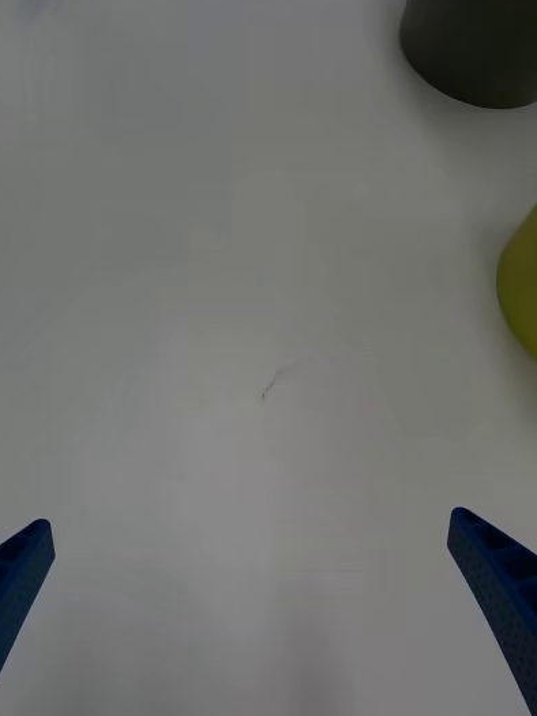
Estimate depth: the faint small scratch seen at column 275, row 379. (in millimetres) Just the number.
366
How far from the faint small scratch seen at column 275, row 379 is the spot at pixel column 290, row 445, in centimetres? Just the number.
4.7
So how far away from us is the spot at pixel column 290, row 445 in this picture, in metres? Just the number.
0.349
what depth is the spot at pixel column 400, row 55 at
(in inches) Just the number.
20.5
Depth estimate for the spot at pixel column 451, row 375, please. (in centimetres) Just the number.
39.0
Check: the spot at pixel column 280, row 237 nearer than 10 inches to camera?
no
